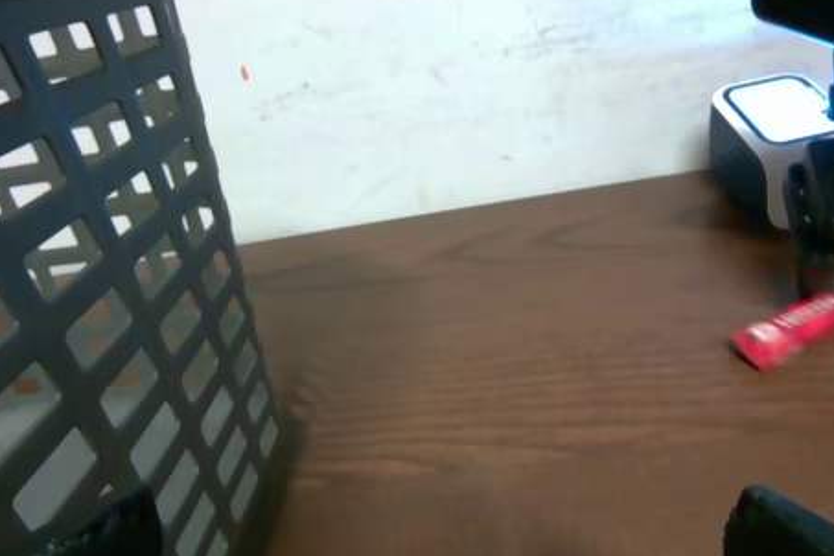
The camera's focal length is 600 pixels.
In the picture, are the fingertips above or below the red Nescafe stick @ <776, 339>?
The fingertips appear below the red Nescafe stick @ <776, 339> in the picture.
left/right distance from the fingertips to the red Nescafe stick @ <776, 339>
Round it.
Estimate: 0.19 meters to the right.
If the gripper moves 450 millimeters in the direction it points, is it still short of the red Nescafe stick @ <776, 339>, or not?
no
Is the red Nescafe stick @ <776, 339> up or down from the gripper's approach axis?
Shift down.
